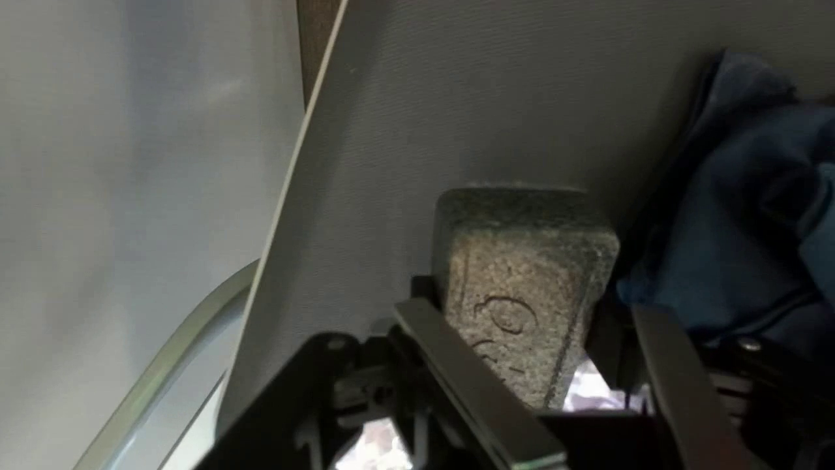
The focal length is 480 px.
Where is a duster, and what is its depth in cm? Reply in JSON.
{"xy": [515, 294], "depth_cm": 14.6}
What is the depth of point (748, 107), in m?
0.209
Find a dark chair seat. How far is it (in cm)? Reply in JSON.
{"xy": [378, 163], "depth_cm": 23.0}
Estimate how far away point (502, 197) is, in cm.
15.0
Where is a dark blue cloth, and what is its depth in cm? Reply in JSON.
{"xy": [750, 215], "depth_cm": 19.9}
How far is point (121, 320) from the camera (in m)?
0.454
